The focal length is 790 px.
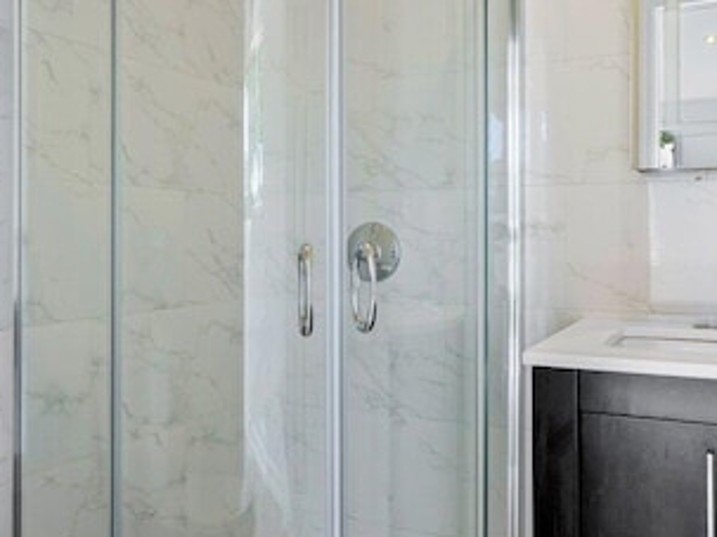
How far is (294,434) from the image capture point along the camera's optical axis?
5.20ft

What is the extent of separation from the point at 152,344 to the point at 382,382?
485mm

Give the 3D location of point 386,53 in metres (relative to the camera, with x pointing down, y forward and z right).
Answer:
(-0.46, 1.68, 0.06)

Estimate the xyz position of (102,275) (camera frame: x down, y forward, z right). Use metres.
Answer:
(0.02, 1.60, -0.52)

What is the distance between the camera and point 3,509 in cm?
159

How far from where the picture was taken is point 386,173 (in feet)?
5.48

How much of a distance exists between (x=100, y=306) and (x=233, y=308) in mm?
266

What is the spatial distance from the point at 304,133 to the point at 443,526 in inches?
37.3

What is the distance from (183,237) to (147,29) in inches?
16.9

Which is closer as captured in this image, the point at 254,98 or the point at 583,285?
the point at 254,98

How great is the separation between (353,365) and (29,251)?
27.2 inches

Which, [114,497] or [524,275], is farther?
[524,275]

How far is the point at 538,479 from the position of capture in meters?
1.38

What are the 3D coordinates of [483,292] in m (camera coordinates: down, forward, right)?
(0.06, 1.85, 0.29)

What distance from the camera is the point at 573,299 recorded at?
1.92 meters

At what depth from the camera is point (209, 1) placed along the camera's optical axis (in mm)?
1636

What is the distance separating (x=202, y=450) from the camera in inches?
64.4

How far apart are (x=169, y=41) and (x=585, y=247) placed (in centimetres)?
106

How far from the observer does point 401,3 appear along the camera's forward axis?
1706 millimetres

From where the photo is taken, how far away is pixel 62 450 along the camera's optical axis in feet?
5.29
